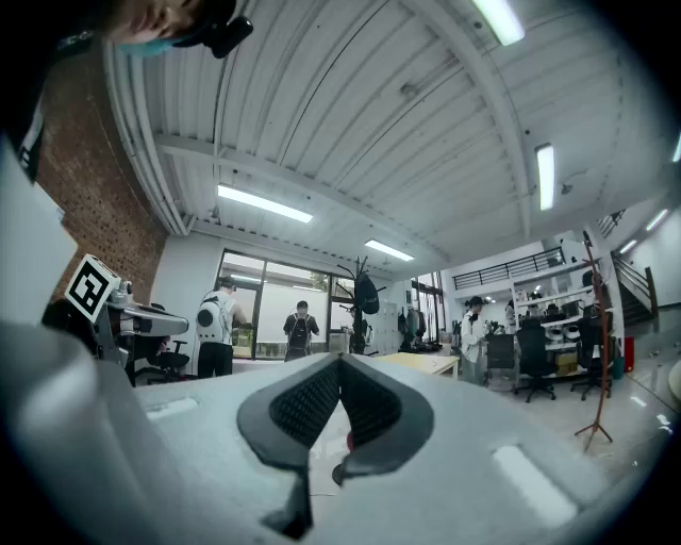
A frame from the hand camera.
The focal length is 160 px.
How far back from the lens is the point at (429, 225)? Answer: 2.56 m
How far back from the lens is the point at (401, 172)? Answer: 1.63 m
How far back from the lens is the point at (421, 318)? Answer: 4.78 m
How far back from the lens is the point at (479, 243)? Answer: 2.91 m
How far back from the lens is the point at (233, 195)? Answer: 1.51 m
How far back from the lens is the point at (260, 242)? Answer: 3.08 m
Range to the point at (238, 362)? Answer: 2.60 m
